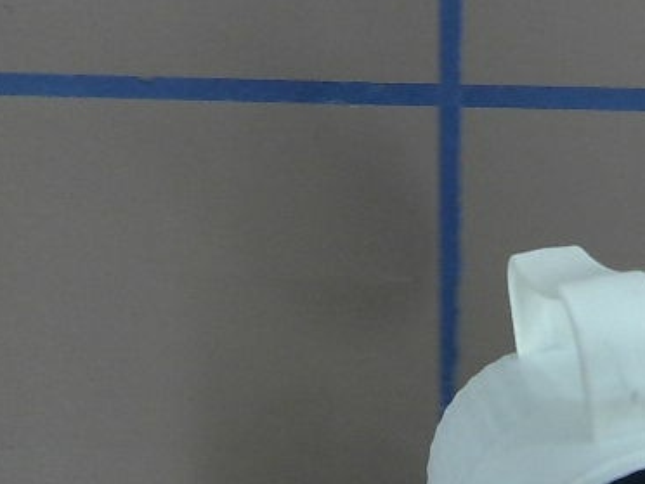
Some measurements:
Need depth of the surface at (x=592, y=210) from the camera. I'd say 341 millimetres.
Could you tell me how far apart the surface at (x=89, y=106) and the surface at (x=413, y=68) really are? Best guess: 144 millimetres.
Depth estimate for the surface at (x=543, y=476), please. That's 168 millimetres.
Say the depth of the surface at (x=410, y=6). It's 346 millimetres away.
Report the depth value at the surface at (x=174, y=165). The depth is 364 millimetres.
